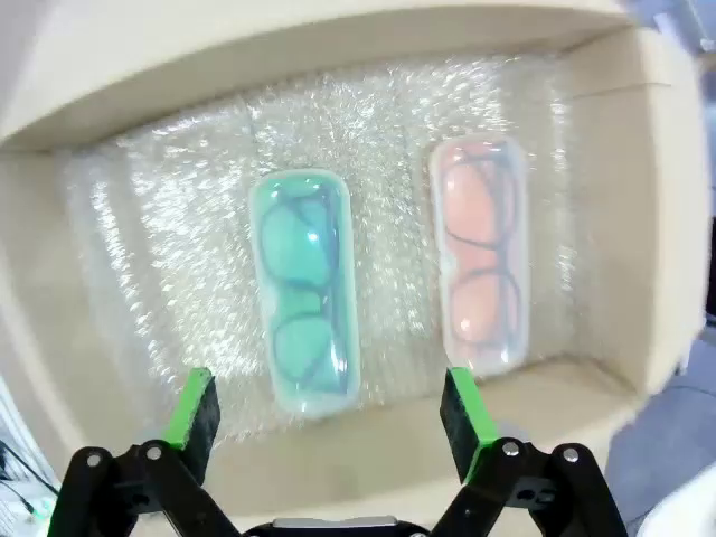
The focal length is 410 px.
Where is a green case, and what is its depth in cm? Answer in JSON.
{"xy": [304, 292], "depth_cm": 24.7}
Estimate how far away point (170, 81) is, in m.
0.172
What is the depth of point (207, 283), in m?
0.265
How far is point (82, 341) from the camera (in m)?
0.205
